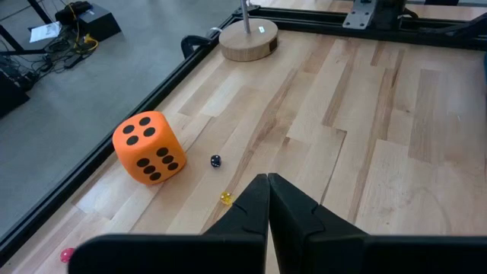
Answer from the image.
distance camera the die at (x=149, y=151)
(Unit: cm) Round it. Answer in a sentence. The camera is separated from the die at (x=149, y=151) by 33 centimetres.
I need to center on the die at (x=149, y=151). Shift left or right? Answer in a sentence. Measured against the claw, the die at (x=149, y=151) lies left.
